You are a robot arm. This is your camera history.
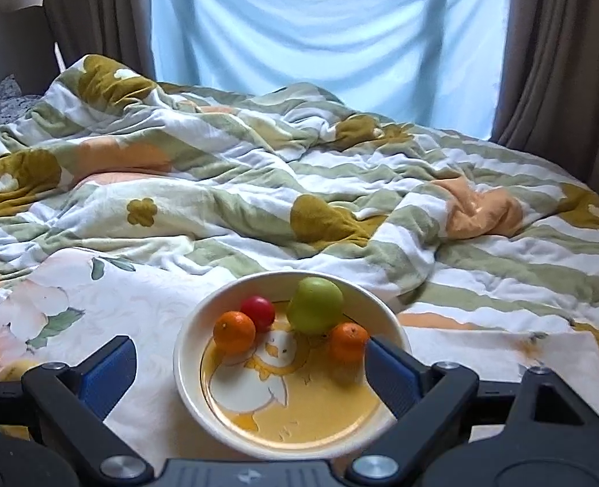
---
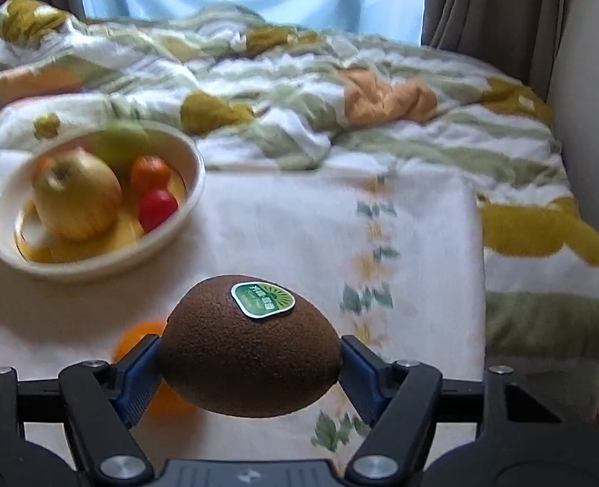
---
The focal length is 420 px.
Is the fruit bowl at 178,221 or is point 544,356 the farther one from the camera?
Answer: point 544,356
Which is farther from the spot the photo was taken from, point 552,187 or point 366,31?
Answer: point 366,31
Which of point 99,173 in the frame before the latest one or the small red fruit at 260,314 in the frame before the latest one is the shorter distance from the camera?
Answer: small red fruit at 260,314 in the frame before the latest one
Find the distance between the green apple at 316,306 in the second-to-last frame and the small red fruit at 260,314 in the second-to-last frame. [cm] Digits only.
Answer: 5.1
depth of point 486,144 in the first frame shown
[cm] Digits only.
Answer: 116.9
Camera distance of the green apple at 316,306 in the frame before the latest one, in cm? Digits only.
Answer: 36.6
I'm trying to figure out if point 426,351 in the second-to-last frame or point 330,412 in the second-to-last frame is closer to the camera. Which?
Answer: point 330,412 in the second-to-last frame
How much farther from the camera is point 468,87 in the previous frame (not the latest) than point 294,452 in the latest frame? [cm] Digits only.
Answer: 113.7
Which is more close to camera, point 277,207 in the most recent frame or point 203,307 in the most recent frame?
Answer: point 203,307 in the most recent frame
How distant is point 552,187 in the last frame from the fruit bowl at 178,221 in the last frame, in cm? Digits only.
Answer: 64.4
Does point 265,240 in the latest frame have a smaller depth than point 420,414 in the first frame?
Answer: no
